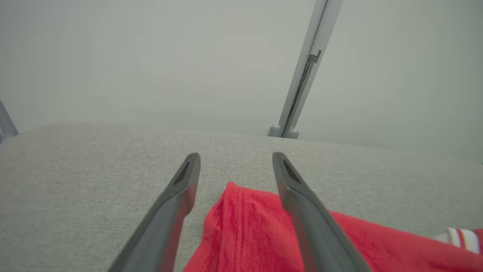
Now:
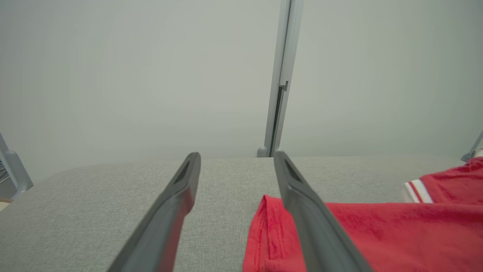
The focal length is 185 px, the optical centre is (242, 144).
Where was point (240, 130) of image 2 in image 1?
[255, 102]
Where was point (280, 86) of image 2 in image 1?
[310, 56]
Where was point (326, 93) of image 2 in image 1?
[360, 72]
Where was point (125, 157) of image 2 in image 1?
[122, 117]
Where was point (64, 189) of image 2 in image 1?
[40, 150]
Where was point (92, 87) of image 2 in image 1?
[86, 28]
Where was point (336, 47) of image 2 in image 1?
[386, 16]
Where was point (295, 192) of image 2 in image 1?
on the gripper
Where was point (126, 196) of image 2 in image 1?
[117, 168]
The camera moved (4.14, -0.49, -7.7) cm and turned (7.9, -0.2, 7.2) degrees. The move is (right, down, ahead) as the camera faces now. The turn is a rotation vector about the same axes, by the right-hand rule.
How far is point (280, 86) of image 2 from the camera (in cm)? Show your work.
In image 1: (310, 56)
Lens distortion: small
Without the rotation = (310, 56) rotated by (-7.9, 0.2, -7.2) degrees = (298, 78)
Shift in x = 298 - 280 = 18 px
Pixels from centre = 298 - 242 = 56 px
Depth = (focal length * move right - pixels from centre * move ahead) / shift = (185 * 4.14 - 56 * (-7.7)) / 18 = (765.9 - (-431.2)) / 18 = 1197.1 / 18 = 66.5 cm
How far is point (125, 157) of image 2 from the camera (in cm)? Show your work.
In image 1: (122, 117)
Lens distortion: small
Without the rotation = (122, 117) rotated by (-7.9, 0.2, -7.2) degrees = (123, 158)
Shift in x = 123 - 125 = -2 px, too small to triangulate
Depth by eye ≈ 72.6 cm
